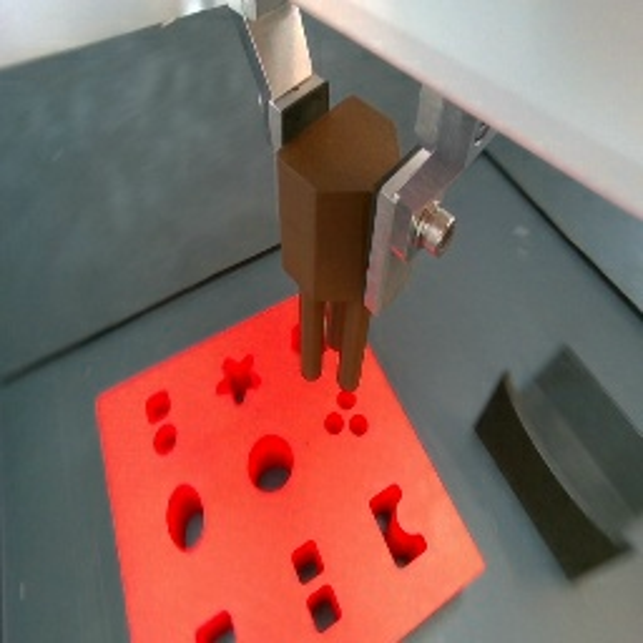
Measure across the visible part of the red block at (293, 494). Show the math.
True size ~ 22.6 cm
Edge pixels: (124, 579), (414, 434)
Size in the image = sqrt((414 - 124)**2 + (579 - 434)**2) = 324 px
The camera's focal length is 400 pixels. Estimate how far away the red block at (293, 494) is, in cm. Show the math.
Depth = focal length * true size / size in the image = 400 * 22.6 / 324 = 27.9 cm
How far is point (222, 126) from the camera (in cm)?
43.5
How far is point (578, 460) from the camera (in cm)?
35.1
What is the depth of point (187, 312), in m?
0.44
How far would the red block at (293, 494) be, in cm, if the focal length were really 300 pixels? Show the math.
Depth = focal length * true size / size in the image = 300 * 22.6 / 324 = 20.9 cm
